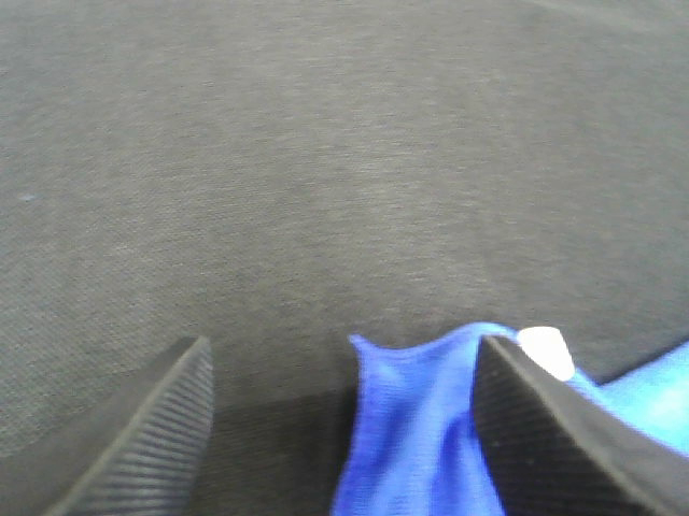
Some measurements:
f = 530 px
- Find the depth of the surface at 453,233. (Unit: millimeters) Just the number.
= 233
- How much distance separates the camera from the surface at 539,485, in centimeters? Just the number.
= 8.8
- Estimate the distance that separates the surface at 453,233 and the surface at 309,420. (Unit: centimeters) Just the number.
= 10.2
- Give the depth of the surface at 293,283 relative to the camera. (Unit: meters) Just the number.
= 0.212
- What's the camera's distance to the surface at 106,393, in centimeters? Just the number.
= 18.2
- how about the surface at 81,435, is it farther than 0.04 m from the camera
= Yes
